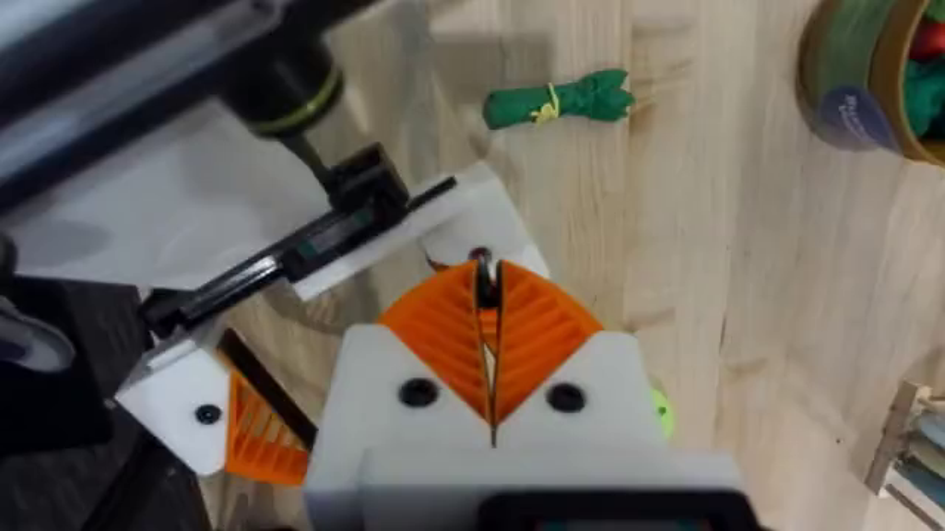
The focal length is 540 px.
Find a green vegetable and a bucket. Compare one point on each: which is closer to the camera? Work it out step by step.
Green vegetable: at (561, 102), depth ≈ 36.4 cm
Bucket: at (886, 89), depth ≈ 31.8 cm
Comparison: 31.8 < 36.4
Closer: bucket
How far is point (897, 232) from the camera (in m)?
0.457
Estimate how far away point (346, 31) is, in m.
0.346
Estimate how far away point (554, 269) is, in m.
0.421
